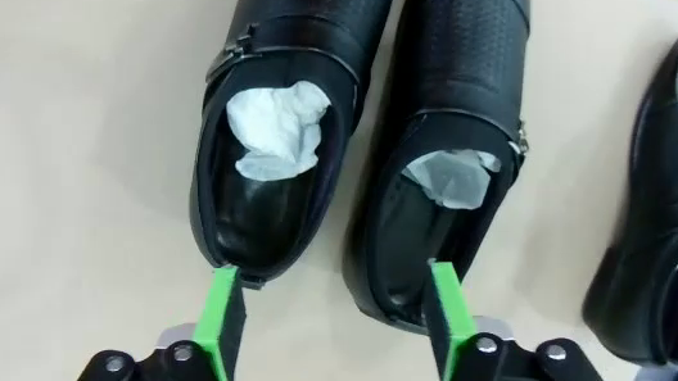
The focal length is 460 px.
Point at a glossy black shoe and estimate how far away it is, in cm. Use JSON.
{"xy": [455, 80], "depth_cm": 23.0}
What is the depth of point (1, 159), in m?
0.287
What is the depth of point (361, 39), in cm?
23.0
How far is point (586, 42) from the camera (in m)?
0.311
